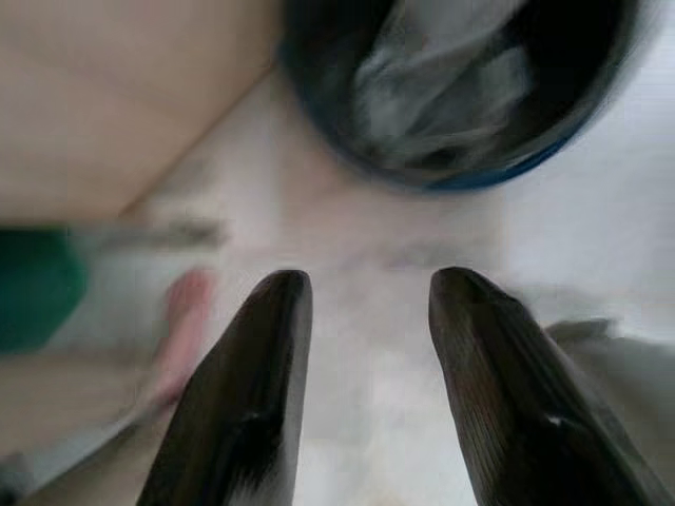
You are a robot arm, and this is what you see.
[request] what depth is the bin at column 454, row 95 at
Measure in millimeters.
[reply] 521 mm
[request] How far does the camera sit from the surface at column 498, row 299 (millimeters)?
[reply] 78 mm
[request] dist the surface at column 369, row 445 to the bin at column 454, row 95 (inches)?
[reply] 20.1 in
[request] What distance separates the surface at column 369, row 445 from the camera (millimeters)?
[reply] 638 mm
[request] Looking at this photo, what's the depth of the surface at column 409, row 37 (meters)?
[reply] 0.510 m
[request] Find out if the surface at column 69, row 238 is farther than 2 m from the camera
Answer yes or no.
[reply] no
